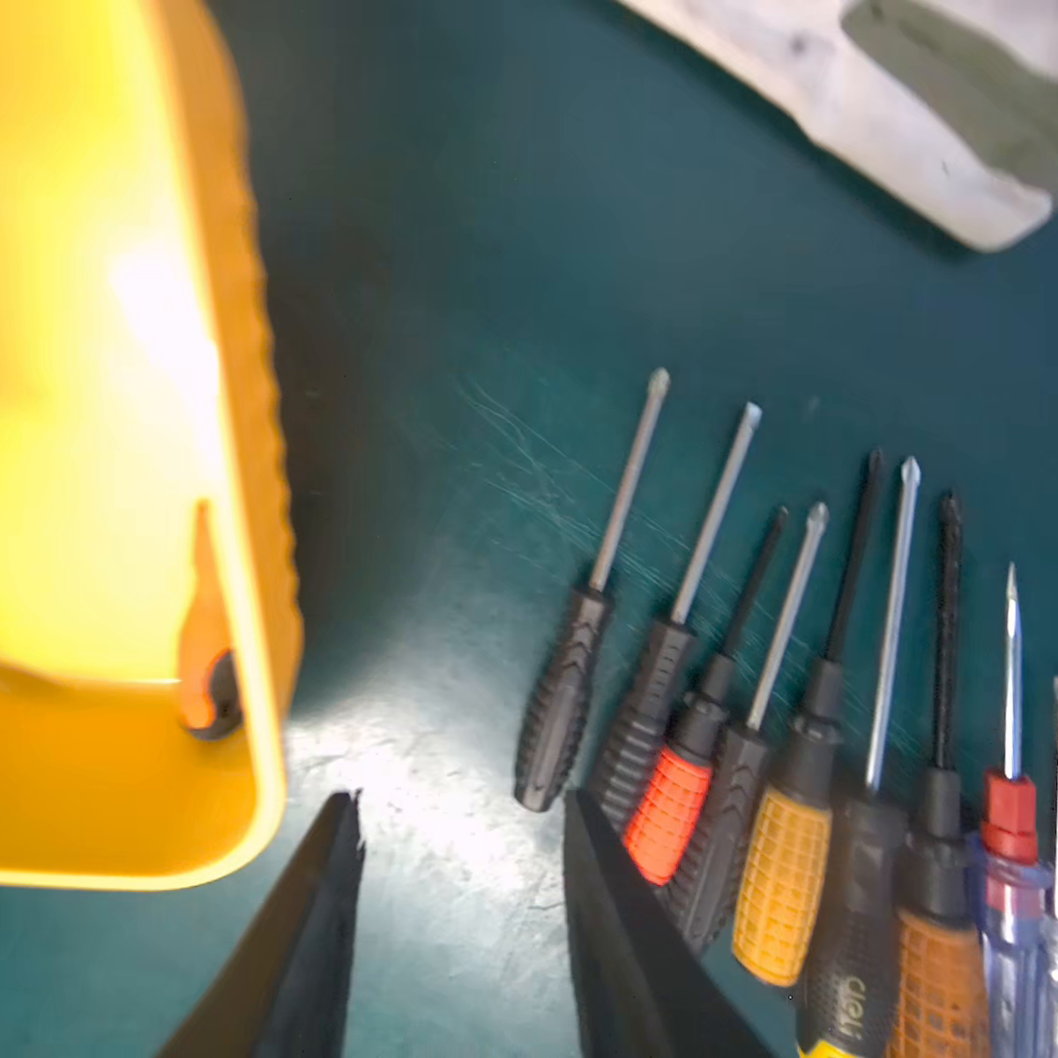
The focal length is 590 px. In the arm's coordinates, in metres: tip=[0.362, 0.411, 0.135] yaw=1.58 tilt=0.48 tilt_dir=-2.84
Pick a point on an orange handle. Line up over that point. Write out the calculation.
Orange handle: pixel (661, 828)
Where the gripper would land: (493, 665)
Offset right in the image: about 0.057 m
Offset up in the image: about -0.044 m
Image right, in the arm's axes = (cos(yaw), sin(yaw)) = (cos(1.58), sin(1.58)) = (-0.009, 1.000)
Image up, in the arm's axes = (-sin(yaw), cos(yaw)) = (-1.000, -0.009)
Move = offset right * image right + offset up * image up = 0.057 * (-0.009, 1.000) + (-0.044) * (-1.000, -0.009) = (0.043, 0.057) m
New position = tip + move = (0.362, 0.411) + (0.043, 0.057) = (0.405, 0.468) m
Length of the move = sqrt(0.043^2 + 0.057^2) = 0.071 m
Lined up already (within 0.02 m)? 0.071 >= 0.02, so no
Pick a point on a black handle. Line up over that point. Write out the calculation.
Black handle: pixel (626, 762)
Where the gripper would land: (493, 665)
Offset right in the image: about 0.045 m
Offset up in the image: about -0.024 m
Image right, in the arm's axes = (cos(yaw), sin(yaw)) = (cos(1.58), sin(1.58)) = (-0.009, 1.000)
Image up, in the arm's axes = (-sin(yaw), cos(yaw)) = (-1.000, -0.009)
Move = offset right * image right + offset up * image up = 0.045 * (-0.009, 1.000) + (-0.024) * (-1.000, -0.009) = (0.024, 0.045) m
New position = tip + move = (0.362, 0.411) + (0.024, 0.045) = (0.386, 0.456) m
Length of the move = sqrt(0.024^2 + 0.045^2) = 0.051 m
Lined up already (within 0.02 m)? 0.051 >= 0.02, so no
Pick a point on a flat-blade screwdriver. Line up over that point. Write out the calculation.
Flat-blade screwdriver: pixel (555, 718)
Where the gripper would land: (493, 665)
Offset right in the image: about 0.022 m
Offset up in the image: about -0.012 m
Image right, in the arm's axes = (cos(yaw), sin(yaw)) = (cos(1.58), sin(1.58)) = (-0.009, 1.000)
Image up, in the arm's axes = (-sin(yaw), cos(yaw)) = (-1.000, -0.009)
Move = offset right * image right + offset up * image up = 0.022 * (-0.009, 1.000) + (-0.012) * (-1.000, -0.009) = (0.012, 0.022) m
New position = tip + move = (0.362, 0.411) + (0.012, 0.022) = (0.374, 0.433) m
Length of the move = sqrt(0.012^2 + 0.022^2) = 0.025 m
Lined up already (within 0.02 m)? 0.025 >= 0.02, so no
